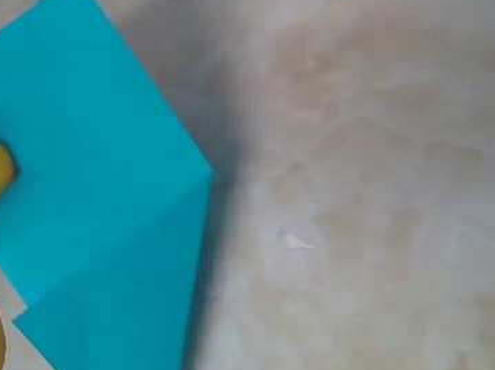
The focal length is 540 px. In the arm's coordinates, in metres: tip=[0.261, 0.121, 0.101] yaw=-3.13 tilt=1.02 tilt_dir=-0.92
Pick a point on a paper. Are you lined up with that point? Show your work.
Paper: pixel (95, 229)
Going straight down, the gripper lands at: (486, 310)
Error right in the picture ≈ -0.133 m
Error up in the picture ≈ 0.030 m
Picture right, in the arm's axes = (cos(yaw), sin(yaw)) = (cos(-3.13), sin(-3.13)) = (-1.000, -0.012)
Picture up, in the arm's axes = (-sin(yaw), cos(yaw)) = (0.012, -1.000)
Move = error right * picture right + error up * picture up = -0.133 * (-1.000, -0.012) + 0.030 * (0.012, -1.000) = (0.133, -0.028) m
Target = tip + move = (0.261, 0.121) + (0.133, -0.028) = (0.394, 0.093) m
Distance to move = sqrt(0.133^2 + (-0.028)^2) = 0.136 m
Lined up (within 0.02 m)? 0.136 >= 0.02, so no
